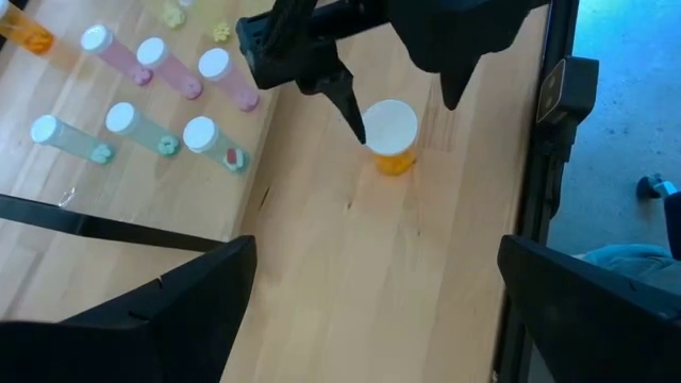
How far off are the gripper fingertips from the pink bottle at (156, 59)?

11.0 in.

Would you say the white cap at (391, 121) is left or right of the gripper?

Right.

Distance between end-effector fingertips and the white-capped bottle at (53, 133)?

12.7 in.

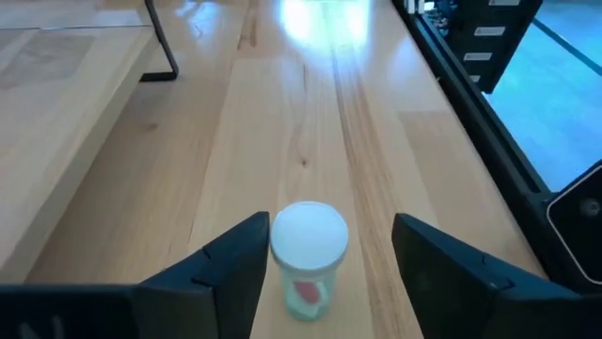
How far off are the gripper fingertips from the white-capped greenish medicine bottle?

0.4 in.

